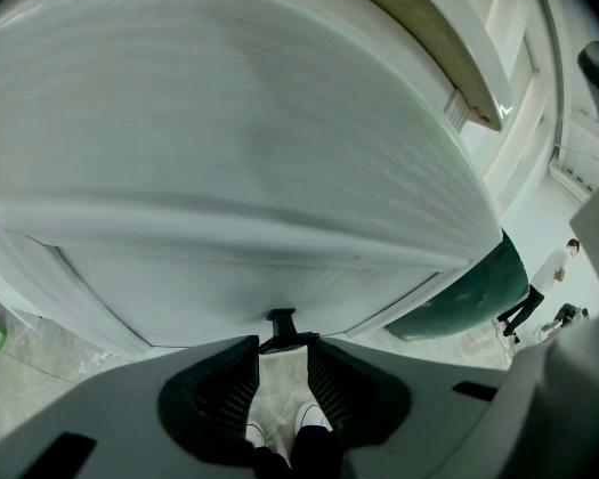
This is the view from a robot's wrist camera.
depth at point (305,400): 40 cm.
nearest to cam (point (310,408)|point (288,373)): Point (310,408).
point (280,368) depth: 45 cm.
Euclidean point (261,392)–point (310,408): 15 cm.
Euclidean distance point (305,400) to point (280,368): 13 cm.
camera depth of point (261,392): 38 cm.
